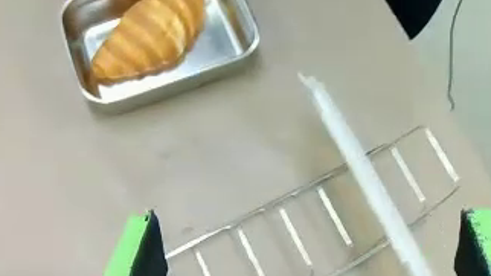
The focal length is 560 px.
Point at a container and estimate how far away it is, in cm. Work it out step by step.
Location: (227, 43)
Opposite edges: (70, 61), (246, 2)
Size in pixels = √((246 − 70)² + (61 − 2)²) = 186 px
Real size ≈ 19.6 cm
Depth = focal length × real size / size in pixels = 560 × 19.6 / 186 = 59.0 cm
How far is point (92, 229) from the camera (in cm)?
50.1
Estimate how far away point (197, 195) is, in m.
0.514
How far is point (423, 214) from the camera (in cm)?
49.8
